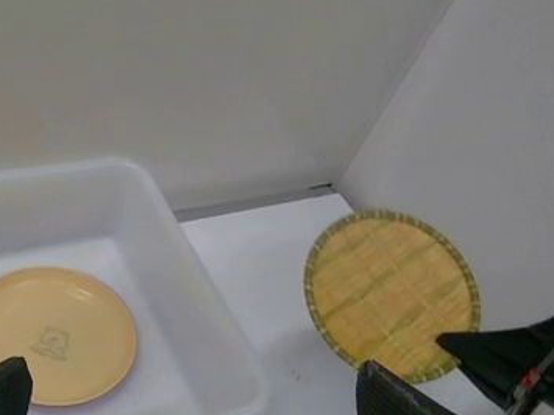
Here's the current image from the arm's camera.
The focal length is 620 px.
Operator: If you stood in front of the camera facing into its lens, which hand would be on the side of the plate at (60, 317): right or left?
Options: left | right
Robot: right
Operator: If only the left half of the picture were kept, would the plate at (60, 317) be cropped out?
Options: no | yes
Robot: no
